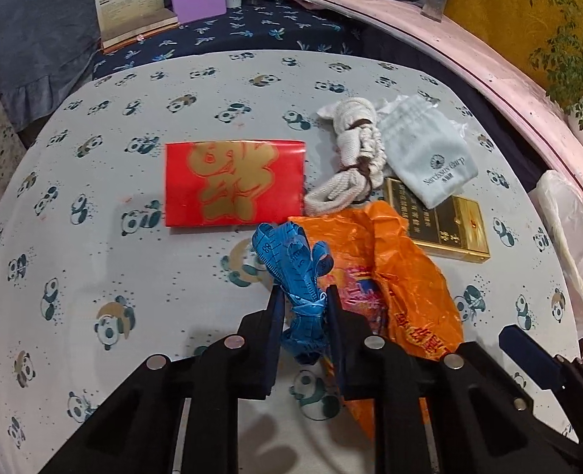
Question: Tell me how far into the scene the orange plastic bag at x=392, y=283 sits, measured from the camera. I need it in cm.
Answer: 14.4 cm.

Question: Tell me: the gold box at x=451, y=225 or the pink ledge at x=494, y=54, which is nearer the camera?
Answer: The gold box.

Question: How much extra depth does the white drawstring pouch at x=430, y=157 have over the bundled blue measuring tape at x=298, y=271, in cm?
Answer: 7.2 cm.

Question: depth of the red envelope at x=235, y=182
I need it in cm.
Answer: 15.7 cm.

